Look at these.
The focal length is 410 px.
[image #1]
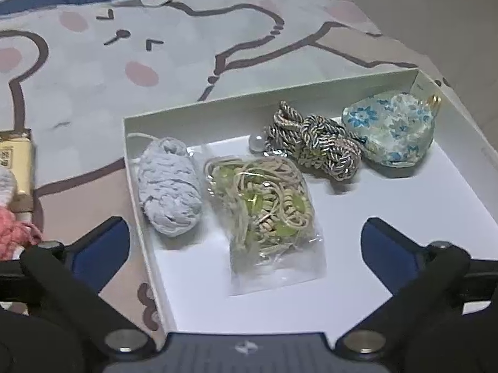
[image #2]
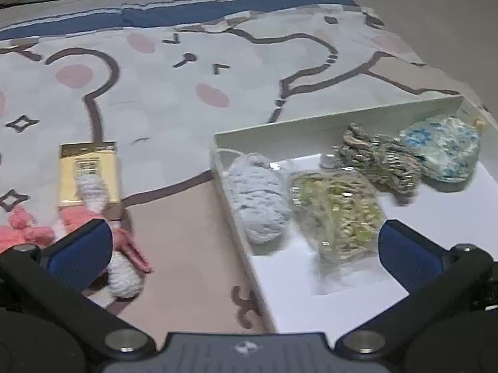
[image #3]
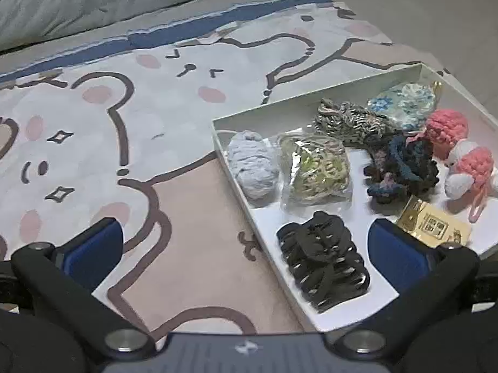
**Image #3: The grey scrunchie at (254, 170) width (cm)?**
Approx. 4.8 cm.

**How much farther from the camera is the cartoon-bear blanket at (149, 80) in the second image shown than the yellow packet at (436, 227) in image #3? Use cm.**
11.7 cm.

